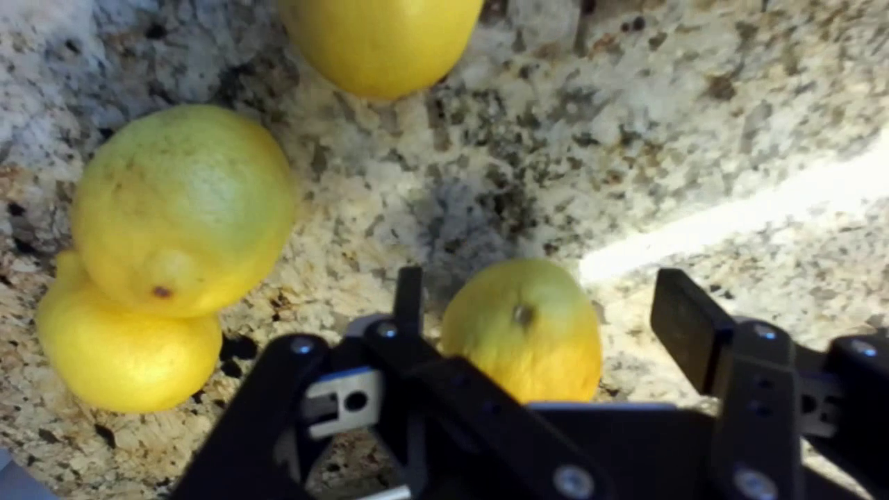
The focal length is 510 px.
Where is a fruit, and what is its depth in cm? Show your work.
Location: (183, 212)
Opposite edges: (133, 308), (232, 112)
Size in pixels = √((232 − 133)² + (308 − 112)²) = 220 px
Physical size ≈ 6.6 cm
Distance = focal length × physical size ÷ size in pixels = 510 × 6.6 ÷ 220 = 15.3 cm
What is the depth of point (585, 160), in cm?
18.2
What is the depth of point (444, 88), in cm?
17.5
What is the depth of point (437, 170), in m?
0.19
